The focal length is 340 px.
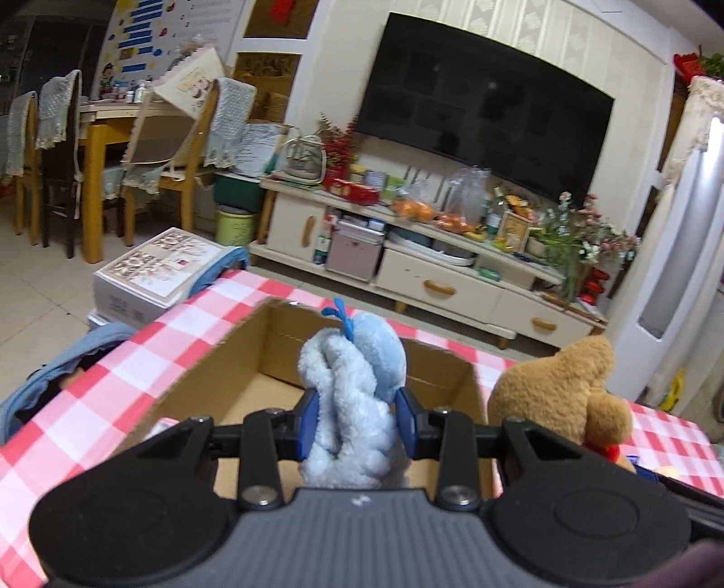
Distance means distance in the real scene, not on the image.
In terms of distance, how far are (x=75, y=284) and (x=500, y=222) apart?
1819 millimetres

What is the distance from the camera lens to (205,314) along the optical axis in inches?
15.98

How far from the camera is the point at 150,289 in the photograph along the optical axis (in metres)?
0.429

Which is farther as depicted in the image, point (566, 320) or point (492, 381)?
point (566, 320)

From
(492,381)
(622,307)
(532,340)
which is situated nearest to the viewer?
(492,381)

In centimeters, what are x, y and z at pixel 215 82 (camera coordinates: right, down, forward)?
(-57.5, -92.9, 100.6)

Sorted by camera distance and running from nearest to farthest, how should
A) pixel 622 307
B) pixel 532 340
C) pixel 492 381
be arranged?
pixel 492 381 < pixel 622 307 < pixel 532 340

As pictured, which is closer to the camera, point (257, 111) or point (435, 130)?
point (435, 130)

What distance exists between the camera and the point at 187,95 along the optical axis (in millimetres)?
988

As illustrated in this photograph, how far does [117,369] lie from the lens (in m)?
0.280

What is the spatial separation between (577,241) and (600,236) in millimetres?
153

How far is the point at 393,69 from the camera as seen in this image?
1.195 meters

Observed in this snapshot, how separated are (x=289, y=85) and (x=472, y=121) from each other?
2.949 feet

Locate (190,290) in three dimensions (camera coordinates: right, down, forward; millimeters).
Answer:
(-251, -40, 454)

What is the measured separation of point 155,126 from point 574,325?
2.003 m

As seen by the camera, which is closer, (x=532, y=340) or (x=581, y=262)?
(x=581, y=262)

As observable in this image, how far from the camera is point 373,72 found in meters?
1.218

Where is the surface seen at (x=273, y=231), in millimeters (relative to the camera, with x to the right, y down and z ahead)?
(-381, -375, 1407)

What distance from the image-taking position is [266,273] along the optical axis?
1.443 meters

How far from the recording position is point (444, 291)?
4.358 feet

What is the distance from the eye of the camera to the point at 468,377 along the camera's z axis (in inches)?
11.46

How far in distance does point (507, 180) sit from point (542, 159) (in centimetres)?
20.4

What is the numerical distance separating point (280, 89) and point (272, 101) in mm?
78
